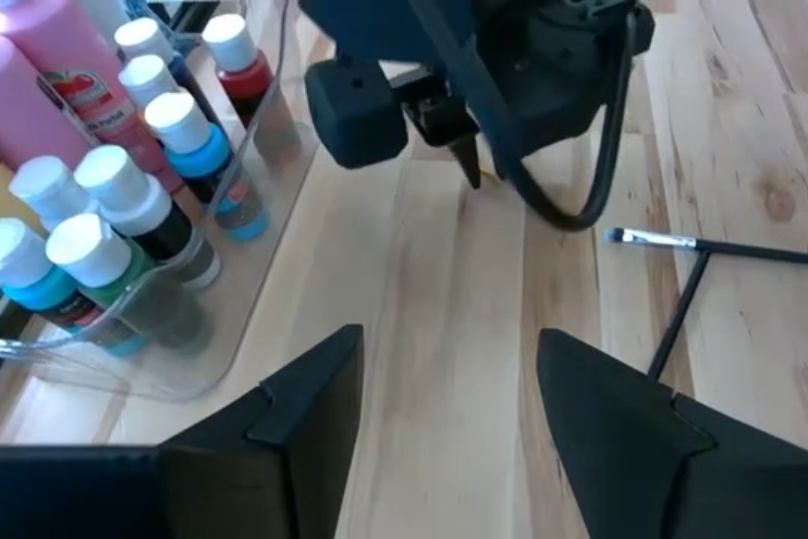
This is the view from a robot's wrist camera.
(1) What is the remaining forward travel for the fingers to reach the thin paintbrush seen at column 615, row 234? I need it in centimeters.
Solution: About 18.9cm along the axis.
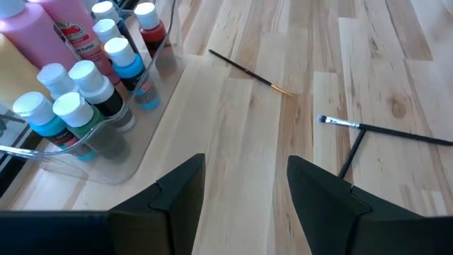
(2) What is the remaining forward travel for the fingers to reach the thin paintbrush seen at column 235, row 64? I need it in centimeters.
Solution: About 28.1cm along the axis.
